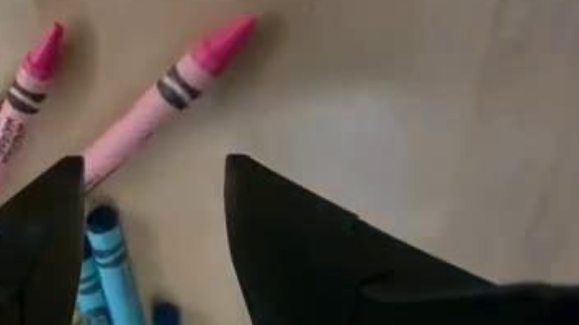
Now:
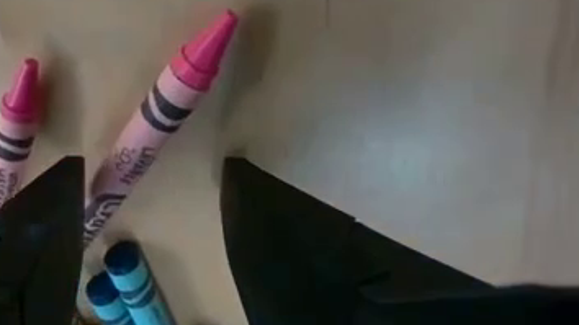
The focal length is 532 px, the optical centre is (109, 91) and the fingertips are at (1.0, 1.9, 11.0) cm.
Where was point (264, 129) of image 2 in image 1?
[257, 112]
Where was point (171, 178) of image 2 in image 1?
[166, 149]
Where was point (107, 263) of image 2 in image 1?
[88, 222]
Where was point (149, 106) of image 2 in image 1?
[165, 84]
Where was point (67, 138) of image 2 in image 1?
[78, 99]
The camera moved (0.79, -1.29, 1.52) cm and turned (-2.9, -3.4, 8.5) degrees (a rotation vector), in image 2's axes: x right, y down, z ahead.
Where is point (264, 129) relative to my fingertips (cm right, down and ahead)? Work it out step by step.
In image 1: (257, 112)
Lens distortion: small
Corrected for the turn = (257, 112) rotated by (2.9, 3.4, -8.5) degrees = (291, 60)
Shift in y = 60 - 129 = -69 px
Pixels from centre = 60 - 91 = -31 px
Depth = (focal length × move down - pixels from centre × move ahead) / shift = (532 × (-1.29) - (-31) × 1.52) / (-69) = (-686.28 - (-47.12)) / (-69) = -639.16 / (-69) = 9.3 cm
Right of the camera = (x - centre x) × depth / focal length = (264 - 109) × 9.3 / 532 = 2.7 cm
Down from the camera = (y - centre y) × depth / focal length = (129 - 91) × 9.3 / 532 = 0.7 cm
Offset = (right, down, depth) - fingertips = (2.7, 0.7, 9.3) - (1.0, 1.9, 11.0) = (1.7, -1.2, -1.7) cm
Would closing now pinch that exact spot? maybe
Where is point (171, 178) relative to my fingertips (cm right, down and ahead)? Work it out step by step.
In image 1: (166, 149)
Lens distortion: small
Corrected for the turn = (166, 149) rotated by (2.9, 3.4, -8.5) degrees = (204, 111)
Shift in y = 111 - 178 = -67 px
Pixels from centre = 111 - 91 = 20 px
Depth = (focal length × move down - pixels from centre × move ahead) / shift = (532 × (-1.29) - 20 × 1.52) / (-67) = (-686.28 - 30.4) / (-67) = -716.68 / (-67) = 10.7 cm
Right of the camera = (x - centre x) × depth / focal length = (171 - 109) × 10.7 / 532 = 1.2 cm
Down from the camera = (y - centre y) × depth / focal length = (178 - 91) × 10.7 / 532 = 1.7 cm
Offset = (right, down, depth) - fingertips = (1.2, 1.7, 10.7) - (1.0, 1.9, 11.0) = (0.2, -0.2, -0.3) cm
Would closing now pinch that exact spot? yes
